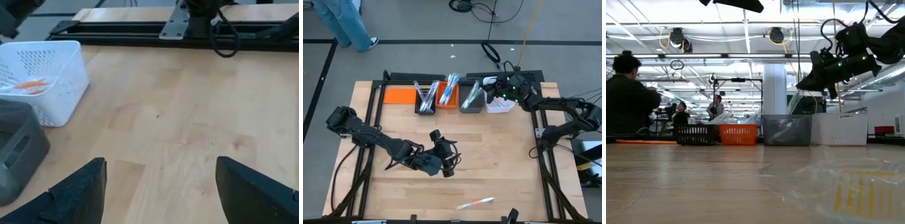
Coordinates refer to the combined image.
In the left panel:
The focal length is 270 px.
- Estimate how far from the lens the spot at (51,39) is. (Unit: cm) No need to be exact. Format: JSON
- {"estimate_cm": 65}
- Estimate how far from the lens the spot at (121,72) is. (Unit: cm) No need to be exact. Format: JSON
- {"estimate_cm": 54}
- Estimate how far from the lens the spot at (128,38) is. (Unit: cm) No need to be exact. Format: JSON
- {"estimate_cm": 59}
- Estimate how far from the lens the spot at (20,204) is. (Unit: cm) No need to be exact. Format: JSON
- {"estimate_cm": 36}
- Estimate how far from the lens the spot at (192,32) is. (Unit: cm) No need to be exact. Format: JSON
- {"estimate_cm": 54}
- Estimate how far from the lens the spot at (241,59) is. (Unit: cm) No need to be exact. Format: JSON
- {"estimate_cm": 50}
